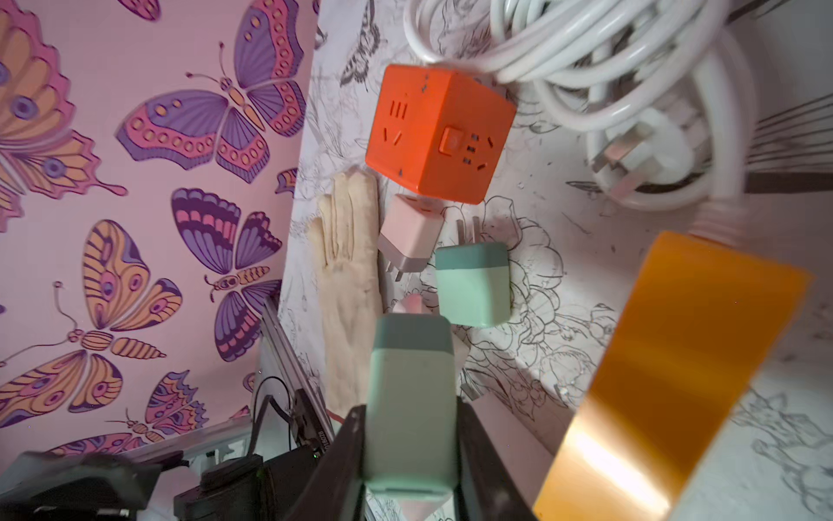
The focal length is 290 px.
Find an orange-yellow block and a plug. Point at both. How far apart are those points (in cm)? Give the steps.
Orange-yellow block: at (713, 305), depth ≈ 8.1 cm
Plug: at (473, 266), depth ≈ 17.0 cm
Gap across the image ≈ 4.7 cm
Depth gap = 17.0 - 8.1 = 8.9 cm
Total distance = √(gap across the image² + depth gap²) = √(4.7² + 8.9²) = 10.1 cm
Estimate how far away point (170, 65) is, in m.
0.379
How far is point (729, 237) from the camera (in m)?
0.092
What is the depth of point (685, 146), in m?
0.101
